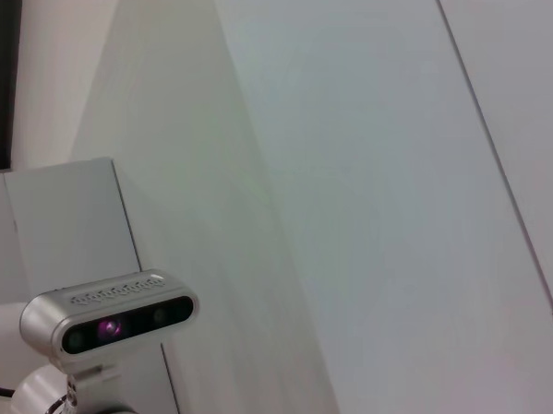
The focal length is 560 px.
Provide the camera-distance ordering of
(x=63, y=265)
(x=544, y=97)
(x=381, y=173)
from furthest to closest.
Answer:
(x=63, y=265)
(x=381, y=173)
(x=544, y=97)

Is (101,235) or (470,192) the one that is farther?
(101,235)

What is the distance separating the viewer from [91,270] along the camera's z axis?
3.793 ft

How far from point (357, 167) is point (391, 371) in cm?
21.6

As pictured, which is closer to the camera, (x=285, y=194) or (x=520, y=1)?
(x=520, y=1)

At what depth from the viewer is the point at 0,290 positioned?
1114mm

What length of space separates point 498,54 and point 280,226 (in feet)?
1.169

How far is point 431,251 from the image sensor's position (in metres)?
0.518

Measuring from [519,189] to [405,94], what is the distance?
0.459 feet

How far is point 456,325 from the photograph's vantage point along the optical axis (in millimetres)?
508

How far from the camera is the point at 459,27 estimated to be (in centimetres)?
45.0

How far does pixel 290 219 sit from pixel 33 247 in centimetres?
66.6

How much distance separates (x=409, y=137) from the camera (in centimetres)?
51.6

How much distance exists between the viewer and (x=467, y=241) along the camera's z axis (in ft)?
1.580

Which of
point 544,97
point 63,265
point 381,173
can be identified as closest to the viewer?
point 544,97

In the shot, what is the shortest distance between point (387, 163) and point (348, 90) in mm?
88

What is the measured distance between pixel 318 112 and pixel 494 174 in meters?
0.222

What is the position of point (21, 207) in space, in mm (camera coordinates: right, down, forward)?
(-511, 0, 1131)

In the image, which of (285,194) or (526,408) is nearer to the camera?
(526,408)

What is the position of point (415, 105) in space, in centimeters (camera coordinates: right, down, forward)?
(12.6, -9.2, 50.6)

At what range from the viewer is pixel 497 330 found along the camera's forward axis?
47.1cm

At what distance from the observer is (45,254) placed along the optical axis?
1.130 m

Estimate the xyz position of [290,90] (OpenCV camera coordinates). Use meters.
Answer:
(0.016, -0.135, 0.649)
